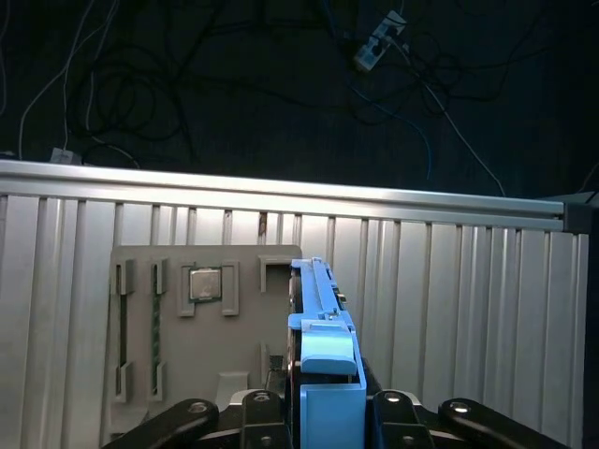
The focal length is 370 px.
[request] How far away does the grey fixture plate seen at (141, 373) sit from the point where this was shot? [metres] Leave out the unit.
[reply] 0.395
[request] To grasp the chip seen at (202, 284), what opening width is needed? [metres] Leave out the unit.
[reply] 0.034
[request] From this vantage point, how far off is the ribbed metal table seen at (468, 281)? [metres] Leave out the unit.
[reply] 0.454
